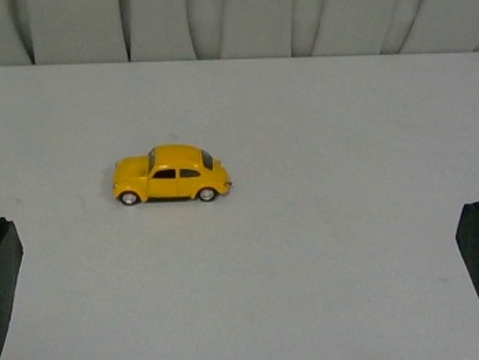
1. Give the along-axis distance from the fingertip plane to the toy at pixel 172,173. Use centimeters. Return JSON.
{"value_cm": 29.9}
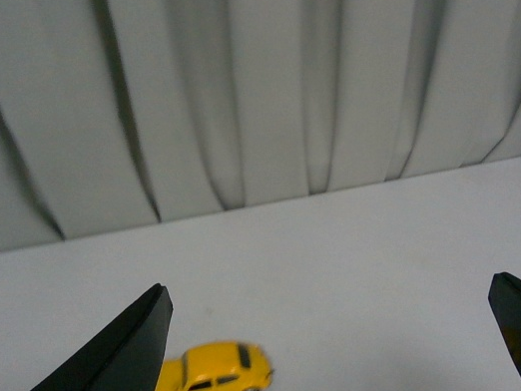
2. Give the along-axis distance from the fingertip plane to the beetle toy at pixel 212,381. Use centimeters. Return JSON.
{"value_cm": 13.0}
